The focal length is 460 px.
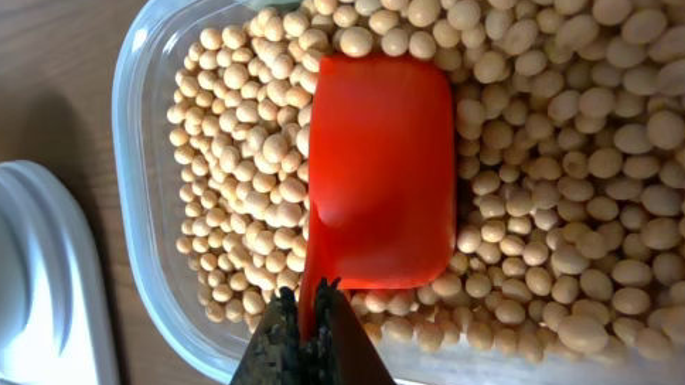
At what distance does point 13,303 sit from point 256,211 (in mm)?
206

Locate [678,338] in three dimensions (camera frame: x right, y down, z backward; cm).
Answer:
(5.9, 2.6, -8.8)

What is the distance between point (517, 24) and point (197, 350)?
122mm

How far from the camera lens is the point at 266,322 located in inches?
3.34

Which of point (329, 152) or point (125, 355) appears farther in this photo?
point (125, 355)

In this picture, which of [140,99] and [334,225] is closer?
[334,225]

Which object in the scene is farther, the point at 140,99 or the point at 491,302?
the point at 140,99

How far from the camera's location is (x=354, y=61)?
0.11 meters

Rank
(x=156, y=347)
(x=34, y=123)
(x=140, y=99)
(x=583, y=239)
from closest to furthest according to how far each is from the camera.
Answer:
(x=583, y=239) → (x=140, y=99) → (x=156, y=347) → (x=34, y=123)

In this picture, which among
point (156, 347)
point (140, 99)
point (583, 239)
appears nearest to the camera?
point (583, 239)

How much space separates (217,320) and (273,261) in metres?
0.03

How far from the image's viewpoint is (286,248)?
0.14 m

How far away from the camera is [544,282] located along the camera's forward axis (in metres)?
0.11

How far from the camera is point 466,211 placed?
11.5 centimetres

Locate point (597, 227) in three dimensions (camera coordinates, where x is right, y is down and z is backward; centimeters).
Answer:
(5.2, 0.7, -10.0)

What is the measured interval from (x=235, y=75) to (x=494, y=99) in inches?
2.80

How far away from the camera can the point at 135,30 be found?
0.13 m

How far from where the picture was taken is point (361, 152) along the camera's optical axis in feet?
0.34

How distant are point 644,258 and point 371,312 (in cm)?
6.3

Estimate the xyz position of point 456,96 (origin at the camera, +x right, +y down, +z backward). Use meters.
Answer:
(0.027, -0.023, -0.111)

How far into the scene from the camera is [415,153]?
10.4 cm

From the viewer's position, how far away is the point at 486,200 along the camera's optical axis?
0.359 feet

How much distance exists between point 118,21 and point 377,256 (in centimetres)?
22.1
